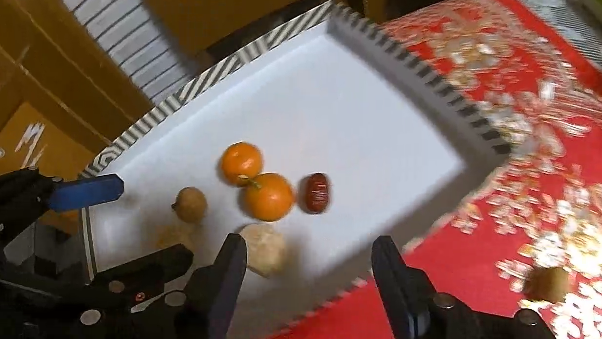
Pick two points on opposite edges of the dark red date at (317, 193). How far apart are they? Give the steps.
Actual span ≈ 2.8 cm
Edge pixels: (317, 172), (317, 213)
Apparent span = 213 - 172 = 41 px
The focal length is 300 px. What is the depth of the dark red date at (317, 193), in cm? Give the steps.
Depth = focal length * actual span / apparent span = 300 * 2.8 / 41 = 20.5 cm
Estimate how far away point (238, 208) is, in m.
0.229
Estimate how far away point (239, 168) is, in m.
0.216
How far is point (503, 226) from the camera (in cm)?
17.3
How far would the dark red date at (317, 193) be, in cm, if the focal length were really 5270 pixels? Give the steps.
Depth = focal length * actual span / apparent span = 5270 * 2.8 / 41 = 359.9 cm
